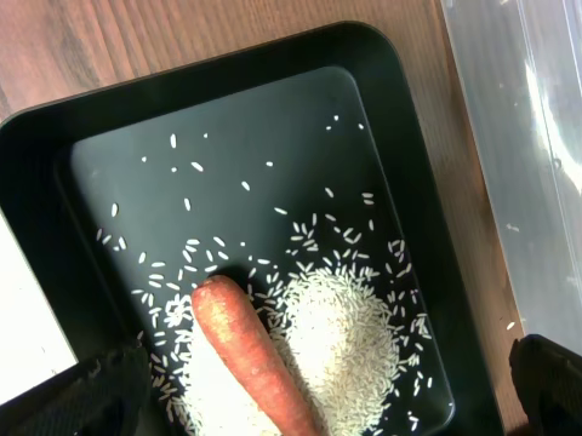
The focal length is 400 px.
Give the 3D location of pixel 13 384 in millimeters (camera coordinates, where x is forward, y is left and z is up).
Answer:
(216, 143, -86)

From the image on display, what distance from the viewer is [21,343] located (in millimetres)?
215

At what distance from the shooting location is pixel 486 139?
0.754 feet

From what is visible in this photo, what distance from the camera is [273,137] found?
8.71 inches

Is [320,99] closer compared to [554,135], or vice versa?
[554,135]

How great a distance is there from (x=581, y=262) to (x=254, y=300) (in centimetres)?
17.3

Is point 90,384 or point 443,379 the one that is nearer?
point 90,384

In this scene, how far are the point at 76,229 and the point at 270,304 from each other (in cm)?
10.8

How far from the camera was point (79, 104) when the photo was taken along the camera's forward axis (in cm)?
17.4

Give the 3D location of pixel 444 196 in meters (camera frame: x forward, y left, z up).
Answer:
(0.245, -0.099, 0.014)

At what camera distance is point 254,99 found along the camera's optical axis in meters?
0.217

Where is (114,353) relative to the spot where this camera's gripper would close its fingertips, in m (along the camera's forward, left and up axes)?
(-0.009, 0.045, 0.005)

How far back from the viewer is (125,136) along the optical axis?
0.209 metres

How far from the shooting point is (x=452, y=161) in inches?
9.59

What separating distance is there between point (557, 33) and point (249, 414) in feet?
0.818

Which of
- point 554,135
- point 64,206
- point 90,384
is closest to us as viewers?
point 90,384

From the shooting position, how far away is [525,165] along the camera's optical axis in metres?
0.200

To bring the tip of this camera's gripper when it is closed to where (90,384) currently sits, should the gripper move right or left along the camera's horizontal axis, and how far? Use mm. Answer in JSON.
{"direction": "left", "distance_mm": 46}

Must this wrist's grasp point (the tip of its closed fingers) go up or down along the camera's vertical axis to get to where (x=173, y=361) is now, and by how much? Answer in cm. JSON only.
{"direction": "down", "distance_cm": 4.6}

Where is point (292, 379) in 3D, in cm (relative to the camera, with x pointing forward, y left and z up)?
(22.0, -0.1, -9.0)

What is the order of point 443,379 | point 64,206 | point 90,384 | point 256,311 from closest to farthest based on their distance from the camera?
1. point 90,384
2. point 64,206
3. point 256,311
4. point 443,379

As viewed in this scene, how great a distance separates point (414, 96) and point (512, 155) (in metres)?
0.068

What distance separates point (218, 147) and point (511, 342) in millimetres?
238

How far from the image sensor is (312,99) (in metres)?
0.222

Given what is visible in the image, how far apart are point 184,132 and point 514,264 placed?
21.9 centimetres

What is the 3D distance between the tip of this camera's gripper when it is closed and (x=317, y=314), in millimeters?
142

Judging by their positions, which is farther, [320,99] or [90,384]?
[320,99]
